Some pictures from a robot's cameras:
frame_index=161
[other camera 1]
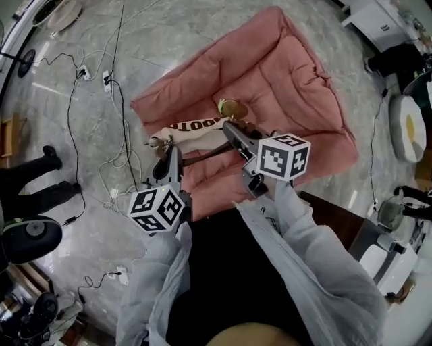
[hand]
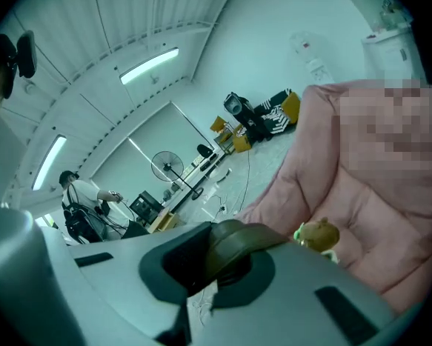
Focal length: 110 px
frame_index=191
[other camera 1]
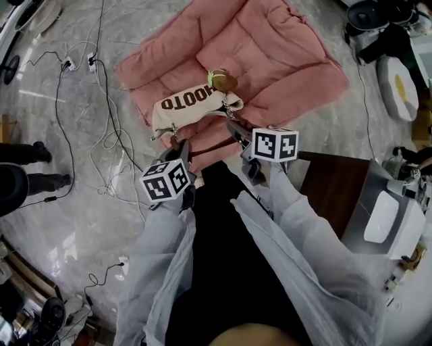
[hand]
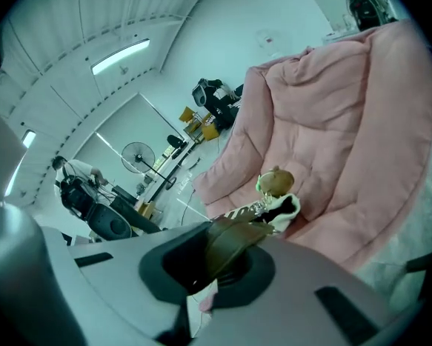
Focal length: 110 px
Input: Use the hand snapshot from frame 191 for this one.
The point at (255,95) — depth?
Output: 1.4 feet
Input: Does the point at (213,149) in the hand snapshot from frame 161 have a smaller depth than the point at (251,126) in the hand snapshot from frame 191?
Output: No
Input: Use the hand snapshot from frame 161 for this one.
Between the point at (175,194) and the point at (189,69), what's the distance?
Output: 12.5 feet
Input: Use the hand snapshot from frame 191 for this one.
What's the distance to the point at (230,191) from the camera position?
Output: 1.9 feet
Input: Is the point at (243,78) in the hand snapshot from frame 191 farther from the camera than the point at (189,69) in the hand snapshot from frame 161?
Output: No
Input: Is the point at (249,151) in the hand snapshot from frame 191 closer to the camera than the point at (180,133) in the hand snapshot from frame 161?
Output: Yes
